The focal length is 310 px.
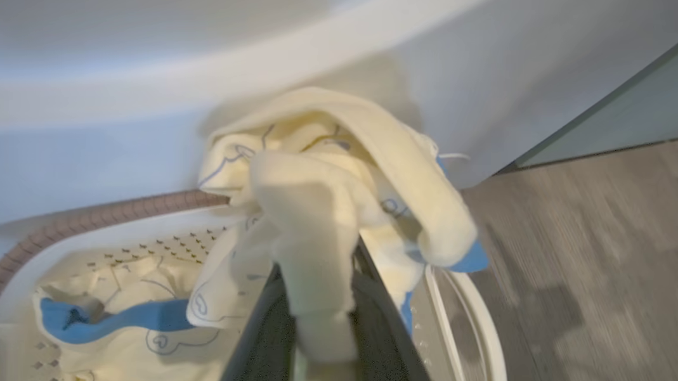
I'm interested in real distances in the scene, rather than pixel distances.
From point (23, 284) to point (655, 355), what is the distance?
0.627 m

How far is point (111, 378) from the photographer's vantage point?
0.712ft

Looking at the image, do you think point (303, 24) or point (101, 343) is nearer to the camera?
point (303, 24)

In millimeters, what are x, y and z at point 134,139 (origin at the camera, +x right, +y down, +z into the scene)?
(-94, -23, 137)

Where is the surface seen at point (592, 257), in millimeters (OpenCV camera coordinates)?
(327, 87, 401)

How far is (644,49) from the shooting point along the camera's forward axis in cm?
15.8

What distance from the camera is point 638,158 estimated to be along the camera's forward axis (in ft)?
1.596

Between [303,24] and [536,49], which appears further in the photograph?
[536,49]

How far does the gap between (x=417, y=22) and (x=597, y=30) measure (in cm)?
8.8

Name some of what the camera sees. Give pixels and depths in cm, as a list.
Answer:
- loose garment (132, 349): 21.8 cm

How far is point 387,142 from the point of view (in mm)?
88

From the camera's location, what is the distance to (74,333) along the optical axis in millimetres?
189

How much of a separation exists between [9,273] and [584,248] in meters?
0.569

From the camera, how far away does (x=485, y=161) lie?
281mm

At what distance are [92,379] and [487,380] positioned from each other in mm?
270

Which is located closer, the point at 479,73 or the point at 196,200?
the point at 479,73

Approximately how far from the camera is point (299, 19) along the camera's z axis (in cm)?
11.3

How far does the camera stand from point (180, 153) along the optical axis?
157mm
